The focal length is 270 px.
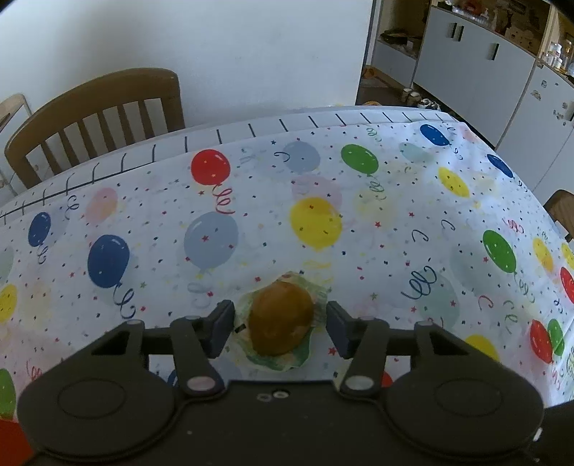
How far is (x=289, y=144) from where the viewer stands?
0.276m

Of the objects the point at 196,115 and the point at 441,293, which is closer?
the point at 441,293

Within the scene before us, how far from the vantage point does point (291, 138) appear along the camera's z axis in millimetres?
282

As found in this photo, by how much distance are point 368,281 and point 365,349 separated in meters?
0.116

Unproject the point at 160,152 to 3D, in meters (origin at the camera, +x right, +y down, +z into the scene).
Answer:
(-0.139, -0.090, 0.264)

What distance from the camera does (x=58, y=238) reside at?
0.194m

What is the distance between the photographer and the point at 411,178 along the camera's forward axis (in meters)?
0.257

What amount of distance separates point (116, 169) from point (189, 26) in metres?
0.681

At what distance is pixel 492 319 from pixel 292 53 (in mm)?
973

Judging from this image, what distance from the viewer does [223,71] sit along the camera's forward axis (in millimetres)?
781

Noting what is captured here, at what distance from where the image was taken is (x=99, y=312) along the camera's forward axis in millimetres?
159

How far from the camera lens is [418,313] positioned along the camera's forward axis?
0.173m

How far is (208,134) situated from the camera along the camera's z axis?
0.284 meters

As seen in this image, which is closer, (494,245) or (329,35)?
(494,245)

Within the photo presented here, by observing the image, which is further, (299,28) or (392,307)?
(299,28)

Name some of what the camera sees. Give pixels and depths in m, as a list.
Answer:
- balloon tablecloth [395, 215]: 0.226 m
- brown muffin [282, 317]: 0.142 m
- wooden chair [98, 110]: 0.424 m

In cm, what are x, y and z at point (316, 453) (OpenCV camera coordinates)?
(0.6, 4.1, 3.8)

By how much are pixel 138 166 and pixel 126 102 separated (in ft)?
1.055
